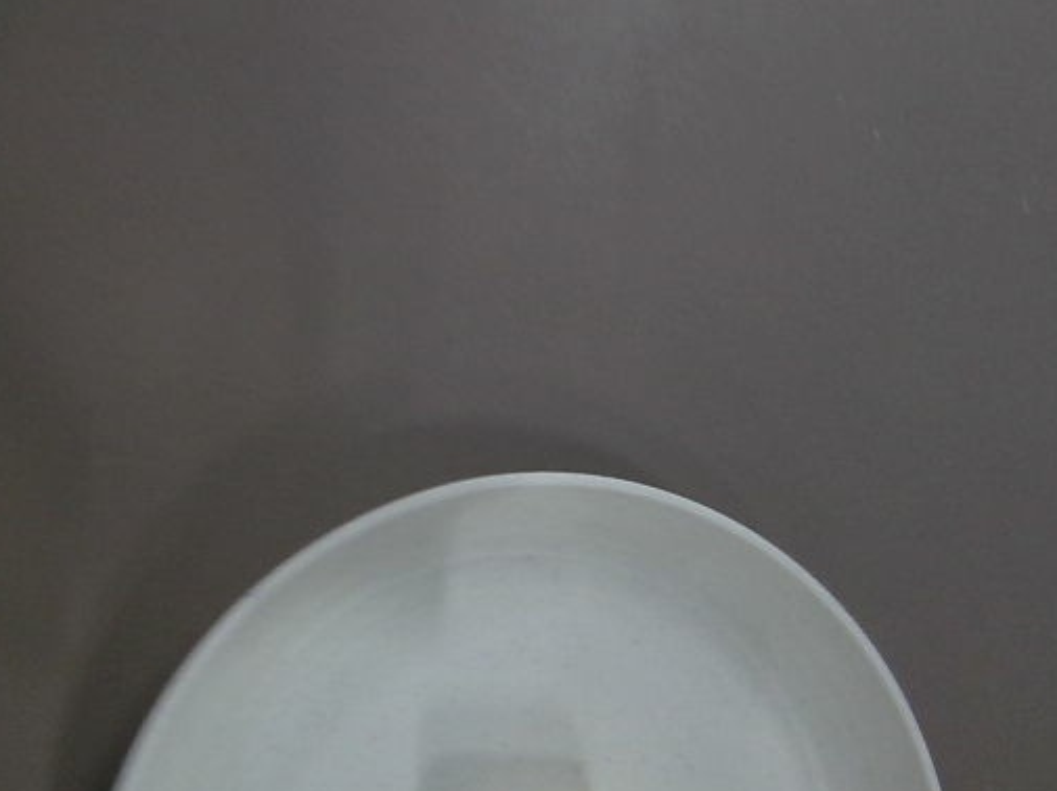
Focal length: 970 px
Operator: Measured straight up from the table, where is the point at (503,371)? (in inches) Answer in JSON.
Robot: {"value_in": 0.0}
